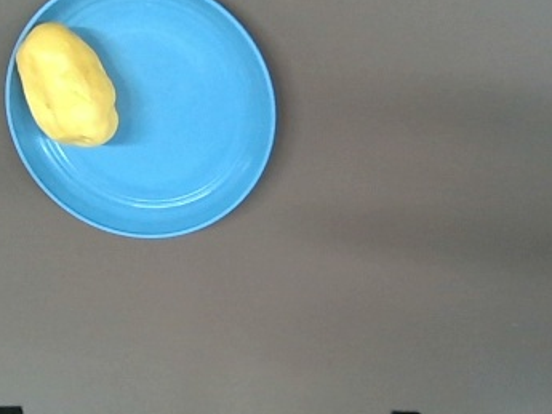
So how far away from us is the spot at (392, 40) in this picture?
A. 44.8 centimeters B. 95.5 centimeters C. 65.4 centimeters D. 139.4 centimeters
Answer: A
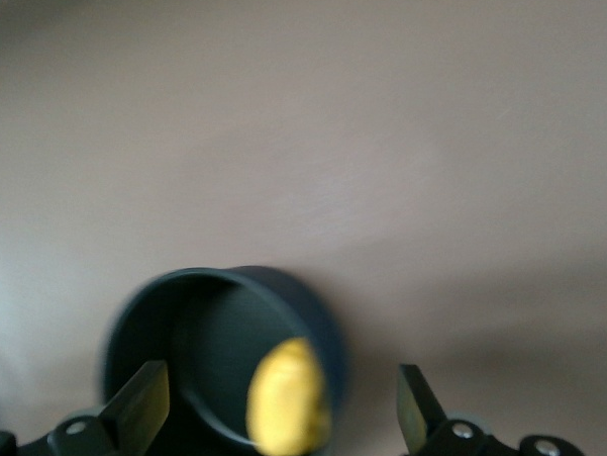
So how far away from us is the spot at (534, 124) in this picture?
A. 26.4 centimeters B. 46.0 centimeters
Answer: A
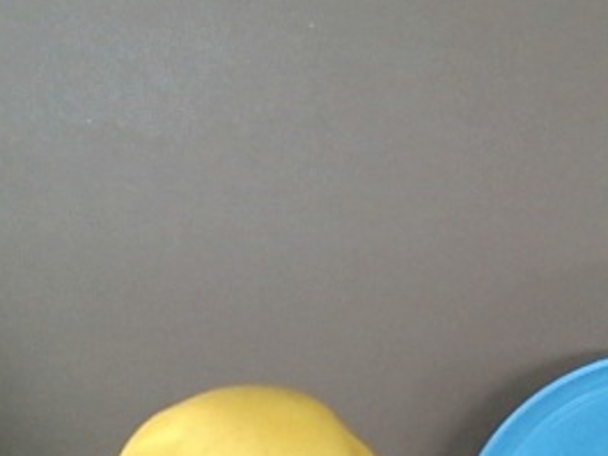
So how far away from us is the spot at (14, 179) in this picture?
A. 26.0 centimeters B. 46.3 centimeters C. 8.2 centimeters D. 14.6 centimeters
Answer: B
